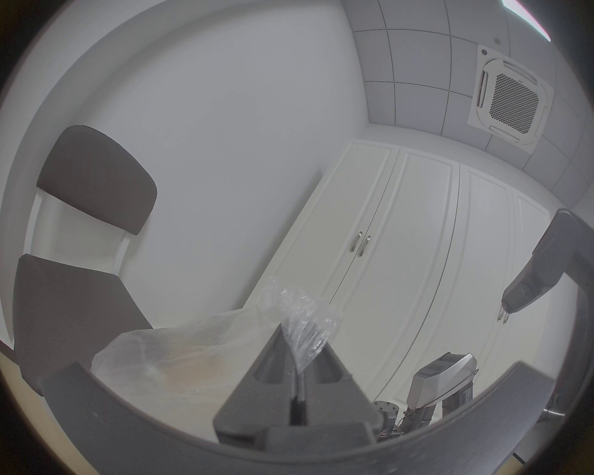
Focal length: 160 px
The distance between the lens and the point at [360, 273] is 69 cm.
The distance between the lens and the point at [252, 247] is 104 cm.
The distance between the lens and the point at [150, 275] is 56 cm.
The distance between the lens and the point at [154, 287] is 59 cm.
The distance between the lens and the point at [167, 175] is 50 cm.
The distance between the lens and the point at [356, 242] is 75 cm.
